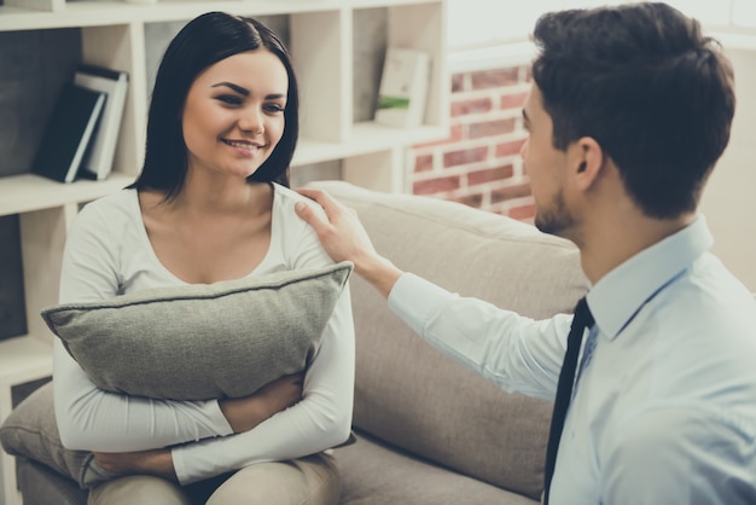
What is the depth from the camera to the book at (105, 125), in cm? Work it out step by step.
Opposite edges: (104, 67), (85, 178)
Physical size across the view ~ 28.6 cm
Size in the image = sqrt((104 - 85)**2 + (178 - 67)**2) = 113 px
Focal length ~ 1060 px
Depth = focal length * physical size / size in the image = 1060 * 28.6 / 113 = 268.3 cm
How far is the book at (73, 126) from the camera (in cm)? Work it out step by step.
Opposite edges: (85, 87), (50, 179)
Physical size across the view ~ 25.0 cm
Size in the image = sqrt((85 - 50)**2 + (179 - 87)**2) = 98 px
Depth = focal length * physical size / size in the image = 1060 * 25.0 / 98 = 270.4 cm
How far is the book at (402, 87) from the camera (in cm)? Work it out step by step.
Opposite edges: (410, 49), (397, 126)
Physical size across the view ~ 25.1 cm
Size in the image = sqrt((410 - 397)**2 + (126 - 49)**2) = 78 px
Depth = focal length * physical size / size in the image = 1060 * 25.1 / 78 = 341.1 cm
